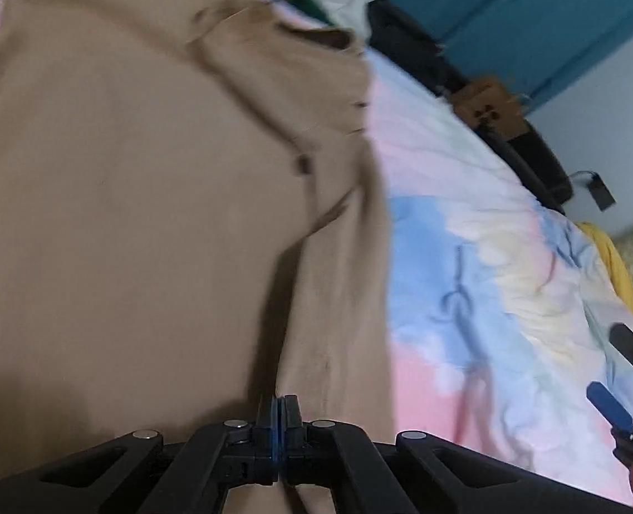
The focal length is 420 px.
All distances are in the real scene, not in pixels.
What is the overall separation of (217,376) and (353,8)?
127.4cm

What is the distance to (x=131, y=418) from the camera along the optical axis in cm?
14.6

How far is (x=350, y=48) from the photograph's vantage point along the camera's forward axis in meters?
0.47

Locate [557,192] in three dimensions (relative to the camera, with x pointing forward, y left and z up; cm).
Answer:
(163.9, -108.9, 31.9)

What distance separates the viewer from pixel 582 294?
38.20 inches

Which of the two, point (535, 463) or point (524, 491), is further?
point (535, 463)

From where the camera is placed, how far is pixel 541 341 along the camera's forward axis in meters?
0.58

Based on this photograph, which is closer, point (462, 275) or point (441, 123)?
point (462, 275)

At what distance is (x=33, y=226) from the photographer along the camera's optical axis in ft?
0.51

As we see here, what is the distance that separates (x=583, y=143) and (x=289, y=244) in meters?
2.02

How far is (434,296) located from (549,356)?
35.2cm

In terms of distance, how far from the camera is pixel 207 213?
0.772 ft

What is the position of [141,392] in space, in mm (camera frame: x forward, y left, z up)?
(154, 72, -55)

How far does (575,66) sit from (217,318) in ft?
7.65

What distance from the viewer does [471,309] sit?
412mm

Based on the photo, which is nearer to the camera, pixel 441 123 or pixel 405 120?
pixel 405 120

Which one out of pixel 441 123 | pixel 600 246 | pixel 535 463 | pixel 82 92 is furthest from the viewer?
pixel 600 246

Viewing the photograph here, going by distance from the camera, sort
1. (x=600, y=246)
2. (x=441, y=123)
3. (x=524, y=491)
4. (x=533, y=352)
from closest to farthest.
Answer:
(x=524, y=491) < (x=533, y=352) < (x=441, y=123) < (x=600, y=246)

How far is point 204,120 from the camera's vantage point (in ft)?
0.92

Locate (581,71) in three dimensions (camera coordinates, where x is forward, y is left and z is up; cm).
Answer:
(171.7, -141.4, 102.3)

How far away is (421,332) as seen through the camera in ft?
1.10

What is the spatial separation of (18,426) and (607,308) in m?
1.25

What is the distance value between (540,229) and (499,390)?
70.3cm
